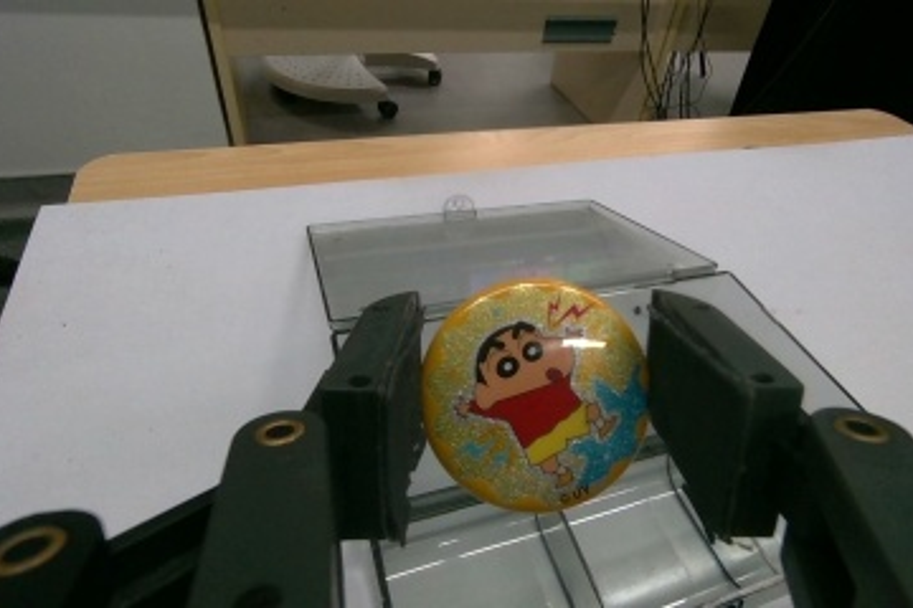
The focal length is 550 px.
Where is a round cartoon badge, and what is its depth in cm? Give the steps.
Position in the image: (533, 363)
Edges: (535, 279), (535, 510)
Size in the image = 510 - 279 = 231 px
True size ≈ 3.8 cm
Distance from the camera = focal length * true size / size in the image = 550 * 3.8 / 231 = 9.0 cm
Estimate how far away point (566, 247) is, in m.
0.327
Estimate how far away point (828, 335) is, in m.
0.300
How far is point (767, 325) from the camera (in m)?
0.236
